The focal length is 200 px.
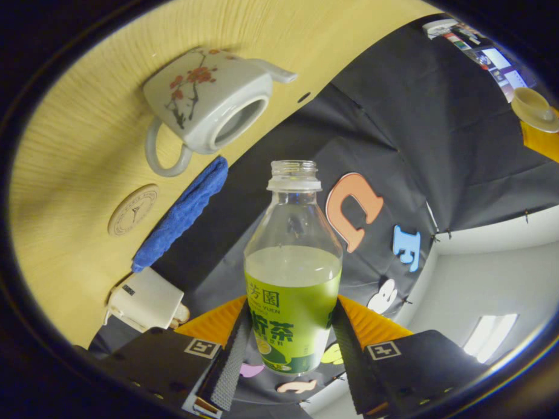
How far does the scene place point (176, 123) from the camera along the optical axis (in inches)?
2.87

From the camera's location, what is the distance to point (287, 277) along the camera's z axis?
9.1 cm

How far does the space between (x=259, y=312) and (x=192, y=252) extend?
0.553m

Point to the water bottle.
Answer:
(293, 274)

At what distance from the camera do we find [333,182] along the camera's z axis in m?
0.785

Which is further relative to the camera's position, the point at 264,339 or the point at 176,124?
the point at 264,339

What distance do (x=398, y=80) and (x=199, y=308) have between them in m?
1.179

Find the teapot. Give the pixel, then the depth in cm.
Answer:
(207, 102), 6.9 cm

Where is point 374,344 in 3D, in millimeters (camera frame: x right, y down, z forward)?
(41, 70, 59)

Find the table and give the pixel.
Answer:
(65, 172)

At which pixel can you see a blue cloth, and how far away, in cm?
(182, 214), 42.2 cm

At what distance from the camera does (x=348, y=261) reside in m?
0.798

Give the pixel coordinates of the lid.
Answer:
[535,110]

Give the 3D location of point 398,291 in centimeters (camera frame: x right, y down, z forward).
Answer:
(74.5, 59.0, 95.4)

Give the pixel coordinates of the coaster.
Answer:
(134, 210)

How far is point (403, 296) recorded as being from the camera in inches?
38.74

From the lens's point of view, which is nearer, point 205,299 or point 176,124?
point 176,124

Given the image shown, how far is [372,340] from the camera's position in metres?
0.065

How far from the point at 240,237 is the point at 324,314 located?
0.554m

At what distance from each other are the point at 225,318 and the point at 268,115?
46.9cm

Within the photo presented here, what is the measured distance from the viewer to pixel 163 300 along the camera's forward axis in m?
0.388

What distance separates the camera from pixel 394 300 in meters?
0.937

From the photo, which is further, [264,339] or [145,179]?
[145,179]
